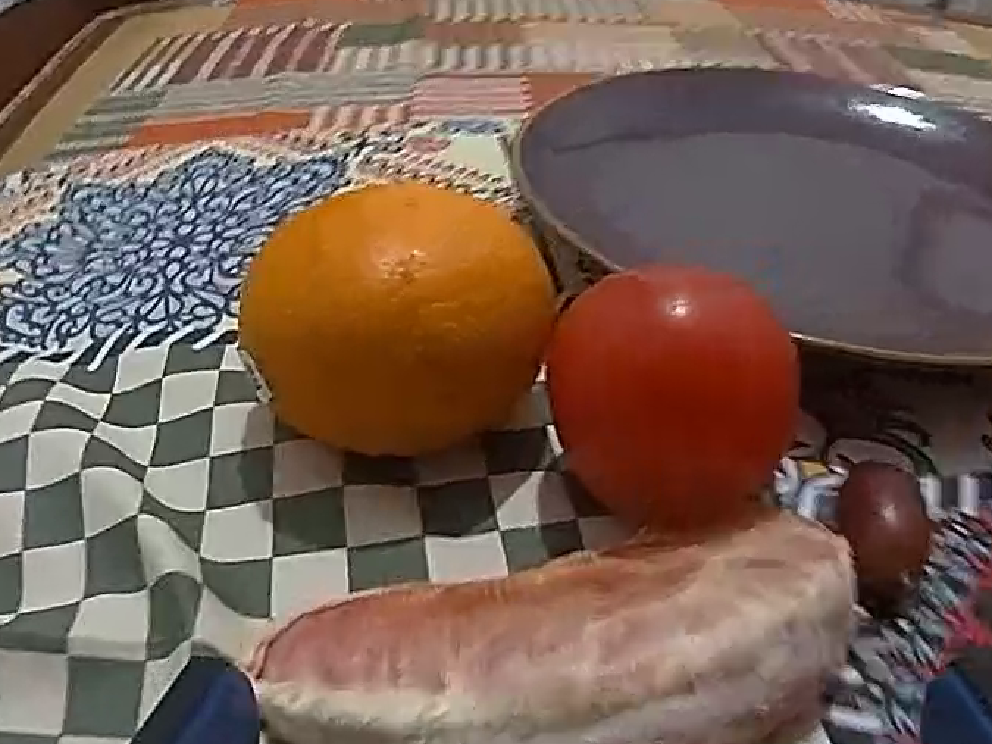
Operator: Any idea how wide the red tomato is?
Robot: About 43 mm.
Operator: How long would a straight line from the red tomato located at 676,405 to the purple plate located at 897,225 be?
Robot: About 155 mm.
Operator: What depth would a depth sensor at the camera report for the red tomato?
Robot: About 147 mm.
